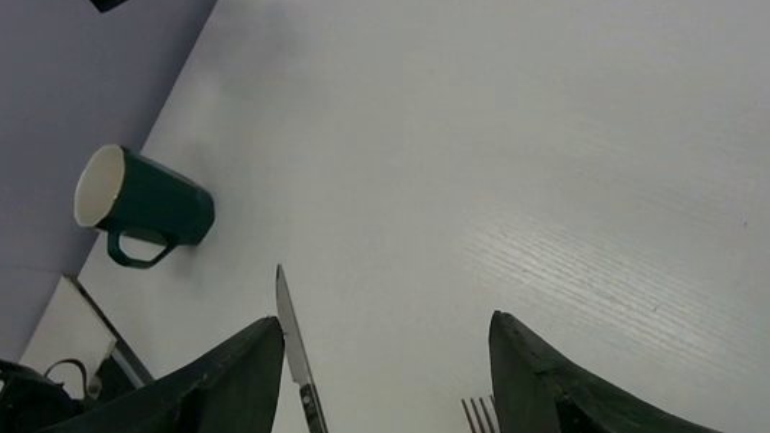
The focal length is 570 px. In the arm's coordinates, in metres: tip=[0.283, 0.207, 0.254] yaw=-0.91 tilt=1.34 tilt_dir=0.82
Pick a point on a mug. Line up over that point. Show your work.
Mug: pixel (130, 196)
Spot straight below the gripper: (620, 415)
Gap right in the picture ≈ -0.370 m
Gap up in the picture ≈ 0.212 m
Picture right, in the arm's axes = (cos(yaw), sin(yaw)) = (cos(-0.91), sin(-0.91)) = (0.614, -0.790)
Picture up, in the arm's axes = (-sin(yaw), cos(yaw)) = (0.790, 0.614)
Move = gap right × picture right + gap up × picture up = -0.370 × (0.614, -0.790) + 0.212 × (0.790, 0.614) = (-0.060, 0.422) m
Goal = tip + move = (0.283, 0.207) + (-0.060, 0.422) = (0.223, 0.629) m
Distance to move = √((-0.060)² + 0.422²) = 0.426 m
Lined up already (within 0.02 m)? 0.426 ≥ 0.02, so no
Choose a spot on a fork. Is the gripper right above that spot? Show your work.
Fork: pixel (481, 413)
Spot straight below the gripper: (620, 415)
Gap right in the picture ≈ -0.088 m
Gap up in the picture ≈ 0.009 m
Picture right, in the arm's axes = (cos(yaw), sin(yaw)) = (cos(-0.91), sin(-0.91)) = (0.614, -0.790)
Picture up, in the arm's axes = (-sin(yaw), cos(yaw)) = (0.790, 0.614)
Move = gap right × picture right + gap up × picture up = -0.088 × (0.614, -0.790) + 0.009 × (0.790, 0.614) = (-0.047, 0.075) m
Goal = tip + move = (0.283, 0.207) + (-0.047, 0.075) = (0.236, 0.282) m
Distance to move = √((-0.047)² + 0.075²) = 0.089 m
Lined up (within 0.02 m)? 0.089 ≥ 0.02, so no
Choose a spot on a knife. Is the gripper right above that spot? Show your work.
Knife: pixel (295, 354)
Spot straight below the gripper: (620, 415)
Gap right in the picture ≈ -0.252 m
Gap up in the picture ≈ 0.070 m
Picture right, in the arm's axes = (cos(yaw), sin(yaw)) = (cos(-0.91), sin(-0.91)) = (0.614, -0.790)
Picture up, in the arm's axes = (-sin(yaw), cos(yaw)) = (0.790, 0.614)
Move = gap right × picture right + gap up × picture up = -0.252 × (0.614, -0.790) + 0.070 × (0.790, 0.614) = (-0.099, 0.242) m
Goal = tip + move = (0.283, 0.207) + (-0.099, 0.242) = (0.184, 0.449) m
Distance to move = √((-0.099)² + 0.242²) = 0.261 m
Lined up (within 0.02 m)? 0.261 ≥ 0.02, so no
